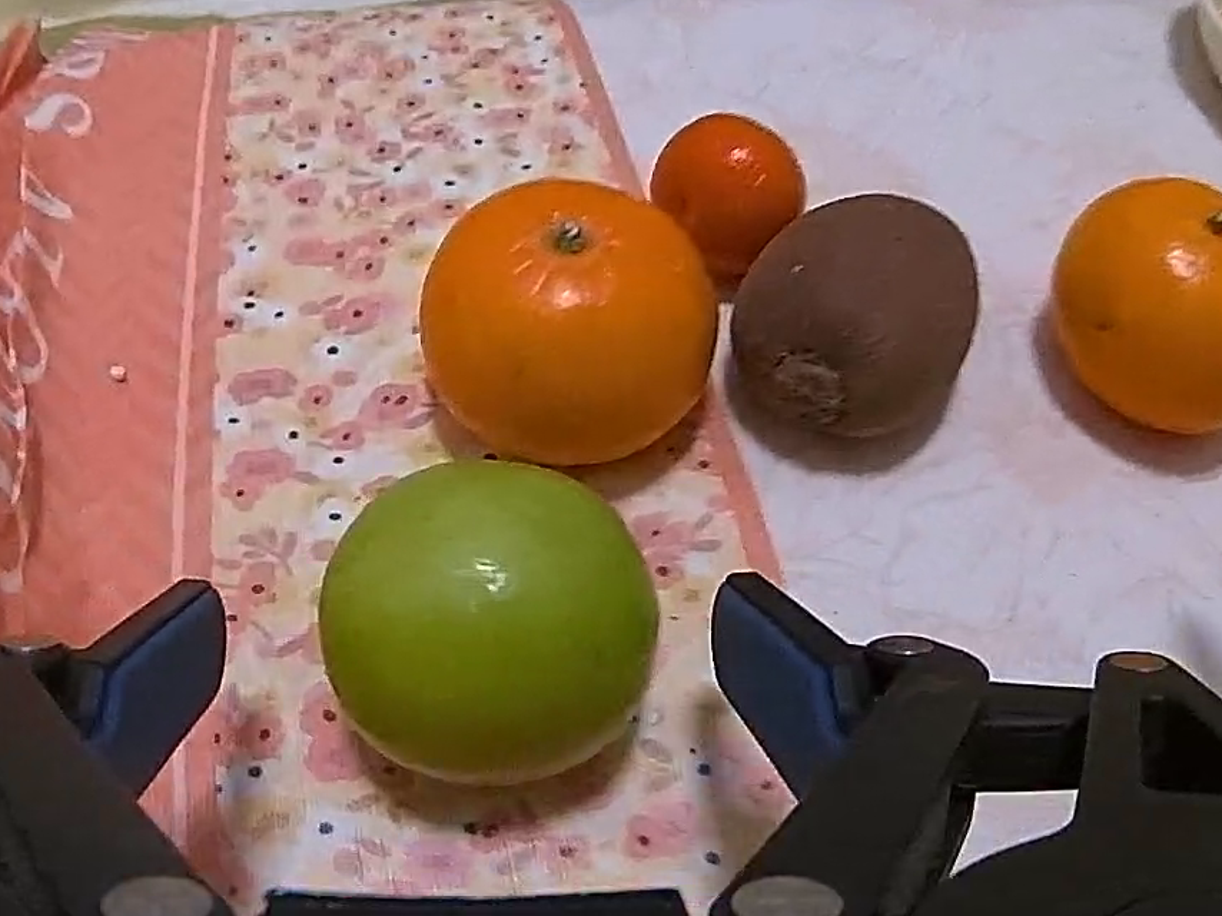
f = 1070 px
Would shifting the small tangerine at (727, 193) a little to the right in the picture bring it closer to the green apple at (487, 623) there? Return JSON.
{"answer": "no"}

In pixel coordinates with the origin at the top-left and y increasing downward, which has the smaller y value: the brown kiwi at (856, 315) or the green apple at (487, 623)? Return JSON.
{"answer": "the brown kiwi"}

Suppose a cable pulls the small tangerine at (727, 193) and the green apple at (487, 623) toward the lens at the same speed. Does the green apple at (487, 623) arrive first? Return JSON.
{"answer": "yes"}

